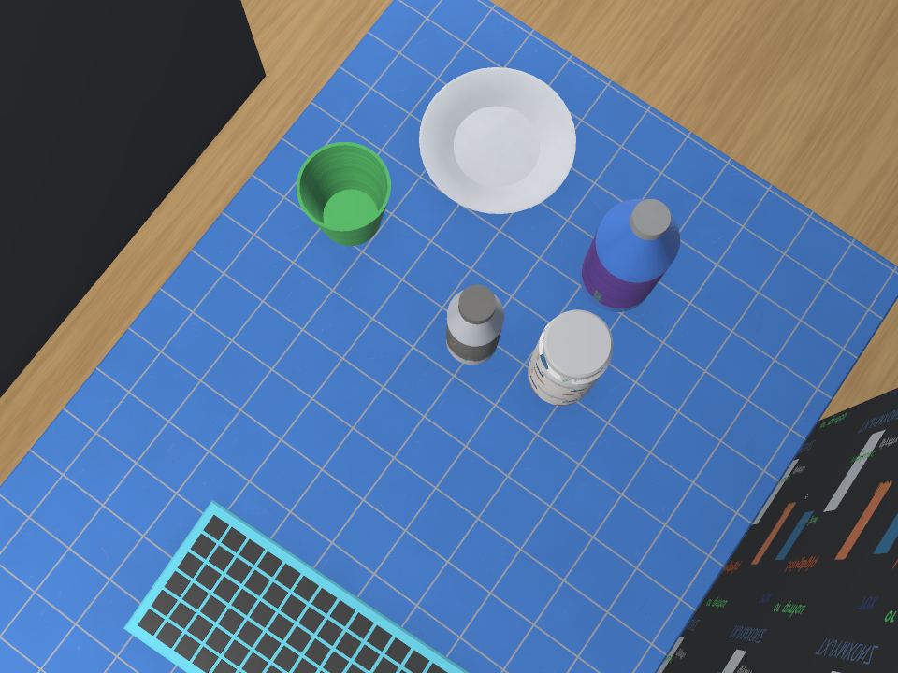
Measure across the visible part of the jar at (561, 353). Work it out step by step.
Real size: about 5.6 cm
Opposite edges: (538, 342), (602, 374)
Size in pixels = sqrt((602 - 538)^2 + (374 - 342)^2) = 72 px
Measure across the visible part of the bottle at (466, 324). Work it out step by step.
Real size: about 4.6 cm
Opposite edges: (446, 324), (501, 324)
Size in pixels = 501 - 446 = 55 px
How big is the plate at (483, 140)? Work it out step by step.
Real size: about 14.8 cm
Opposite edges: (419, 140), (575, 140)
Size in pixels = 575 - 419 = 156 px
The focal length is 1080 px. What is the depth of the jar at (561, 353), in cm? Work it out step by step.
Depth = focal length * real size / size in pixels = 1080 * 5.6 / 72 = 84.0 cm
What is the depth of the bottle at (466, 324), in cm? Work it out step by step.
Depth = focal length * real size / size in pixels = 1080 * 4.6 / 55 = 90.3 cm
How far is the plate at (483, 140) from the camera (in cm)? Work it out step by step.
Depth = focal length * real size / size in pixels = 1080 * 14.8 / 156 = 102.5 cm
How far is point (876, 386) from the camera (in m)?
1.677
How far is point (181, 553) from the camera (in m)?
0.933
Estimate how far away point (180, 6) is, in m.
1.418
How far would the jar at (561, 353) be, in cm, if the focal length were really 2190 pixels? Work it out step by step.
Depth = focal length * real size / size in pixels = 2190 * 5.6 / 72 = 170.3 cm
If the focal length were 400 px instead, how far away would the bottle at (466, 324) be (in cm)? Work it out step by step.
Depth = focal length * real size / size in pixels = 400 * 4.6 / 55 = 33.5 cm
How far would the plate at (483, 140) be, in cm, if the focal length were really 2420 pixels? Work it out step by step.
Depth = focal length * real size / size in pixels = 2420 * 14.8 / 156 = 229.6 cm
